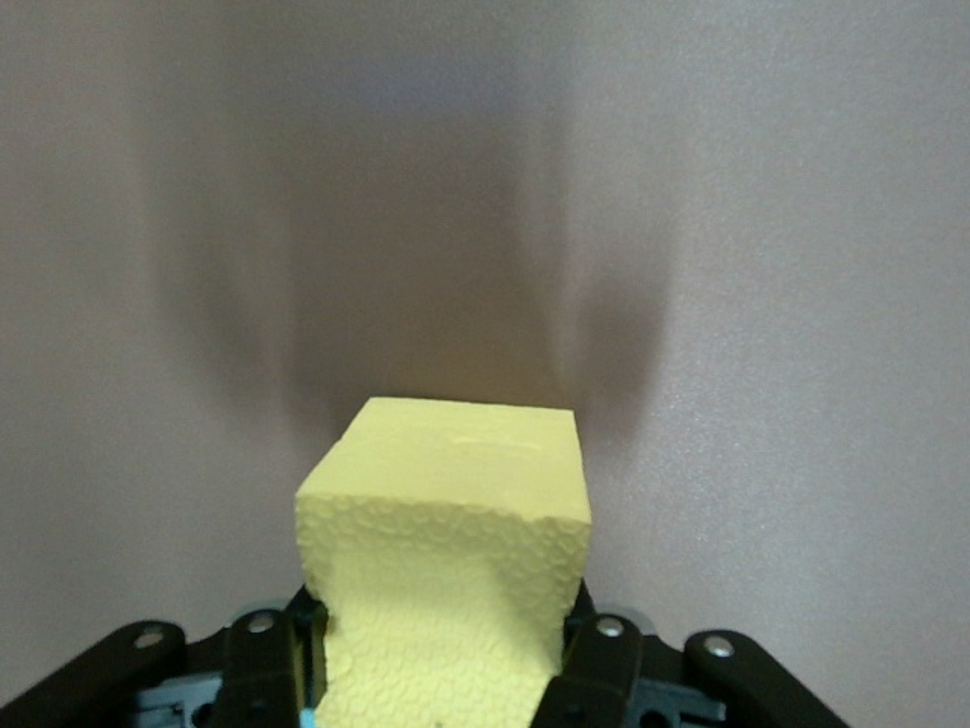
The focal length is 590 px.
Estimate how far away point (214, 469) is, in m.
0.19
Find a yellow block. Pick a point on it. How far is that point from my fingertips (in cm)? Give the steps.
Where the fingertips would meet: at (452, 592), depth ≈ 16.4 cm
Yellow block: at (443, 516), depth ≈ 11.3 cm
Ahead = object depth − fingertip depth = 11.3 − 16.4 = -5.1 cm
Right of the fingertips ≈ 0.1 cm
Down from the fingertips ≈ -3.4 cm
Total distance = √(ahead² + right² + down²) = √((-5.1)² + 0.1² + (-3.4)²) = 6.1 cm
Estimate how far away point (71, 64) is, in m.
0.16
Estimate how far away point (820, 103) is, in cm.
13.7
